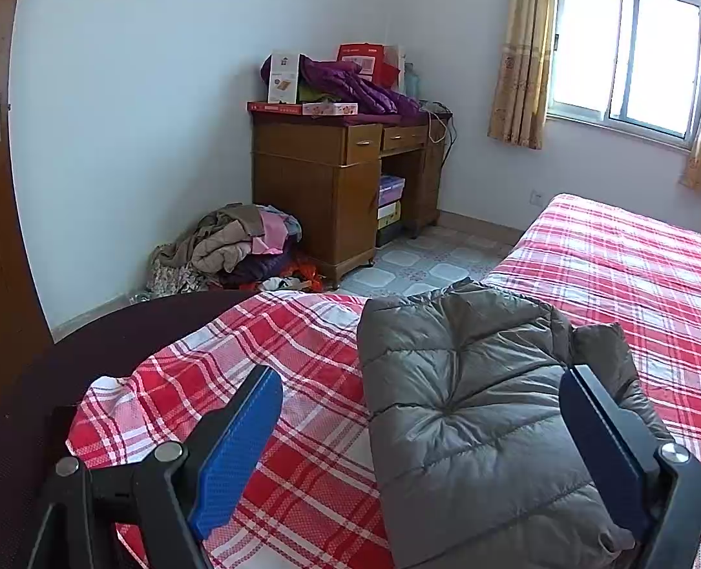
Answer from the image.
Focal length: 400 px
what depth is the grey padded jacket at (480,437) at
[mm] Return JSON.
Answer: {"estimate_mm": 268}
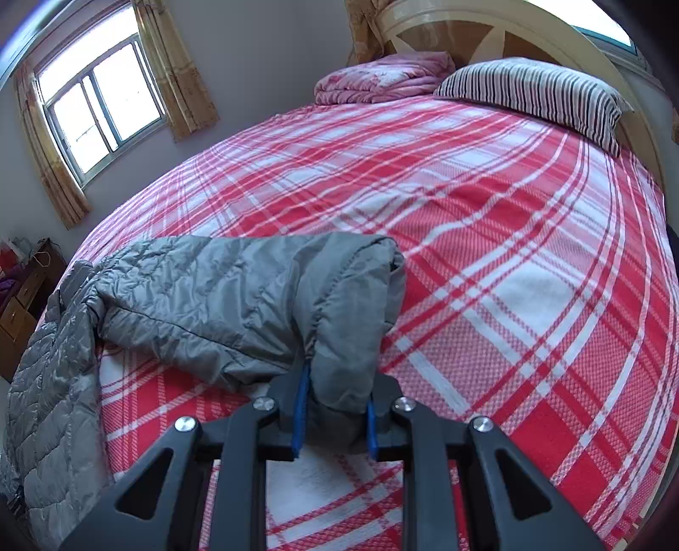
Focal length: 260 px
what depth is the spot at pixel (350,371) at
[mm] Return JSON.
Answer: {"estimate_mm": 88}
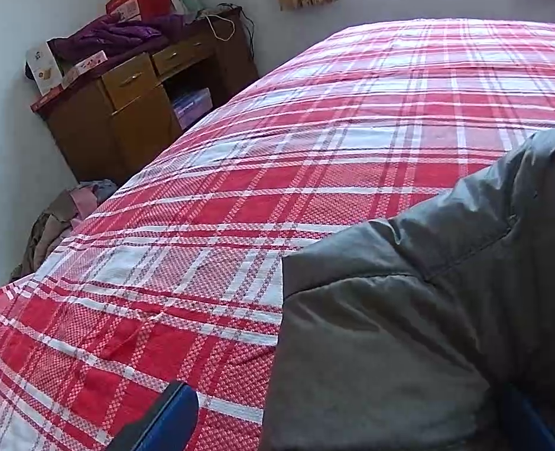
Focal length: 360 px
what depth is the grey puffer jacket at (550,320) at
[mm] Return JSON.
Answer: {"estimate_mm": 79}
